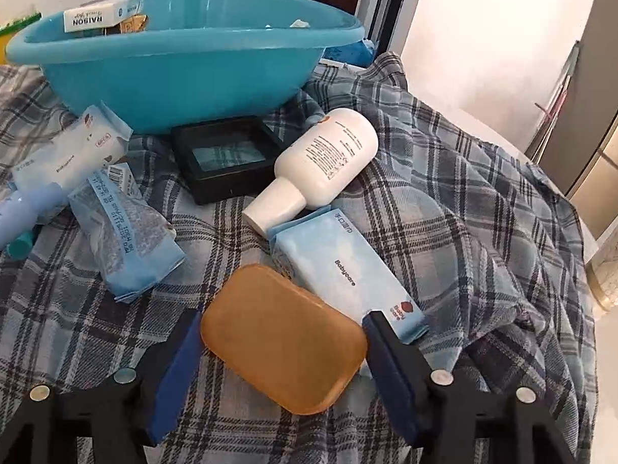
To grasp the white bottle at (336, 149), the gripper must open about 3.7 cm.
A straight line from the white bottle at (336, 149) to the blue wipes pack at (133, 245) would be 11.3 cm long.
Weighing the white bottle at (336, 149) against the blue wipes pack at (133, 245) for camera distance, the nearer is the blue wipes pack.
